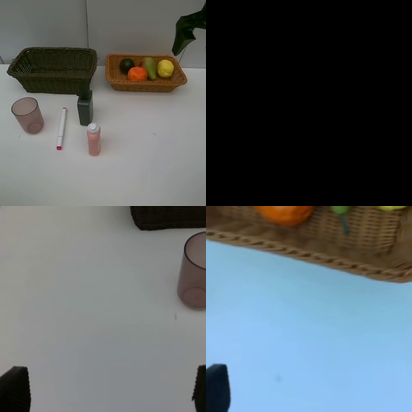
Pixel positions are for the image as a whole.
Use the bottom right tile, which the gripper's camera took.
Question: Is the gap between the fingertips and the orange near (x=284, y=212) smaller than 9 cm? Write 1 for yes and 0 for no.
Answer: 0

